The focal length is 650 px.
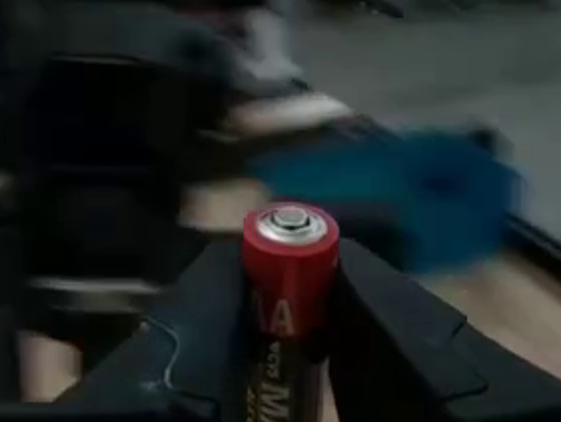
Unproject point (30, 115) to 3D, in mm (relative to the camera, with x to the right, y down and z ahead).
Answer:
(-78, -30, 194)

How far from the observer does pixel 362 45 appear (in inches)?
161.72

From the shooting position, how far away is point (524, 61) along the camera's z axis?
11.853 feet

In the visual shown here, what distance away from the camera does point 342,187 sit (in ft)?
1.931

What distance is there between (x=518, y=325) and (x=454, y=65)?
11.176 ft

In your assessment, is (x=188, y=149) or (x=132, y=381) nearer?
(x=132, y=381)

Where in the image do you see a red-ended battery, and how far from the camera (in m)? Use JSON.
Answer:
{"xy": [286, 293], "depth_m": 0.092}

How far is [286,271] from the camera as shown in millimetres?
91

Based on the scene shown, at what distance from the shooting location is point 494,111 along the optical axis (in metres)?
3.041

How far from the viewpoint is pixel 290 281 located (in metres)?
0.091

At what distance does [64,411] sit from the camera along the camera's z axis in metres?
0.035

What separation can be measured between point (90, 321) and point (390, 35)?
168.46 inches

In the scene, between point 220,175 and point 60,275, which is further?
point 220,175

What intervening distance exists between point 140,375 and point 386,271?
43 mm

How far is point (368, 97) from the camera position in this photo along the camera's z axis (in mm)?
3303

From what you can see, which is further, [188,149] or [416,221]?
[416,221]

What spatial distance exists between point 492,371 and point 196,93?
0.154 meters

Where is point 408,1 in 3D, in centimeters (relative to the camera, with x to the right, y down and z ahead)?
(96.0, -159.4, 490.7)
